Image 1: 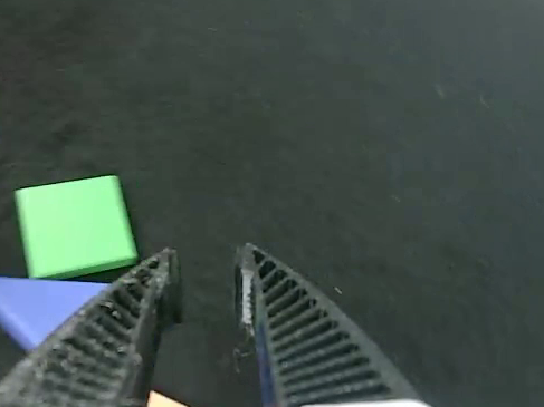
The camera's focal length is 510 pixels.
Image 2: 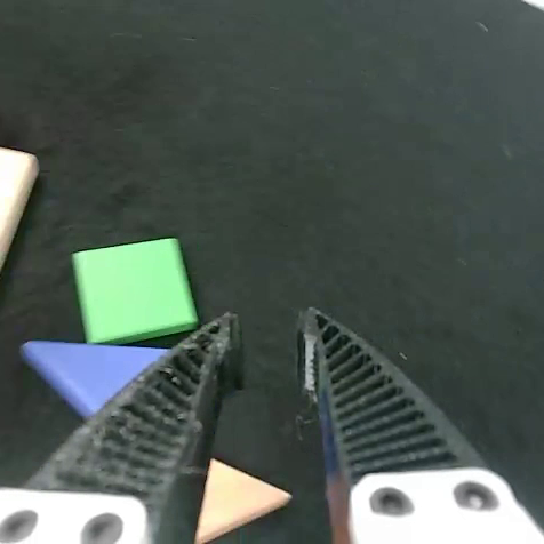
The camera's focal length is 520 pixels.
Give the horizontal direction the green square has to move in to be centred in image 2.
right
